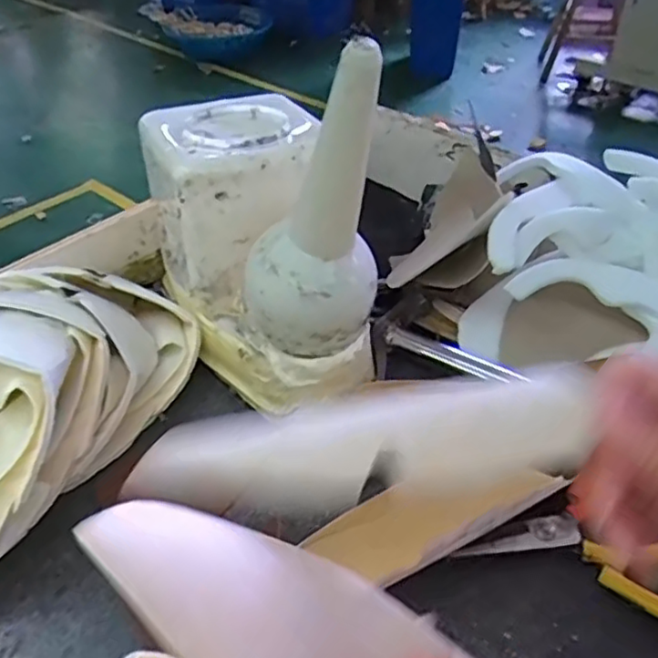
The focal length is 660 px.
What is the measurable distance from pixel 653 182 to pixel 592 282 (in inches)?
4.22

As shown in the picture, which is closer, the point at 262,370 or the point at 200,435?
the point at 200,435

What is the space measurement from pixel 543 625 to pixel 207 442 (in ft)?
0.808

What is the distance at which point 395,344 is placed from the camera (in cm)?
53.5

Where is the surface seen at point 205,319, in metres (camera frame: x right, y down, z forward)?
(-0.096, -0.007, 0.511)

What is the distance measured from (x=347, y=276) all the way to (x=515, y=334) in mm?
217

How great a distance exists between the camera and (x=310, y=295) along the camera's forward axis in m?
0.411

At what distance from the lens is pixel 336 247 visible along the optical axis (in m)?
0.405

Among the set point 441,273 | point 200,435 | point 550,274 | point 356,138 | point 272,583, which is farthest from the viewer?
point 441,273

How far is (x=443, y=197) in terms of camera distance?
69.1 centimetres

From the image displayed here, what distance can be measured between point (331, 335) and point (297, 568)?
0.745 ft

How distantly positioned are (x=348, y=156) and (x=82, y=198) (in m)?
2.274

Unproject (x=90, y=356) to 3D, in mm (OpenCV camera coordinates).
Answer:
(-154, 18, 426)

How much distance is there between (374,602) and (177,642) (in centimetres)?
6.8

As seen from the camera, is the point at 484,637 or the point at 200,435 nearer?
the point at 200,435

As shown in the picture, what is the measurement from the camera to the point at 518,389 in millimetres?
249

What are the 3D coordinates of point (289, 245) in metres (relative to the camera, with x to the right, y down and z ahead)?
(-0.025, -0.052, 0.410)

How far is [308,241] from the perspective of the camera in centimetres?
40.4

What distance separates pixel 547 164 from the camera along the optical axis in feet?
1.833

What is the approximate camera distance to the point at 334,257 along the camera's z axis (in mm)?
408

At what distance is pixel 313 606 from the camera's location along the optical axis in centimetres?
21.0

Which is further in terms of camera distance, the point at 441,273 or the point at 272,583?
the point at 441,273

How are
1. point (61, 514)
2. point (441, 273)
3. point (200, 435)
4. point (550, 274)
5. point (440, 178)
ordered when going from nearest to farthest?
point (200, 435) → point (61, 514) → point (550, 274) → point (441, 273) → point (440, 178)
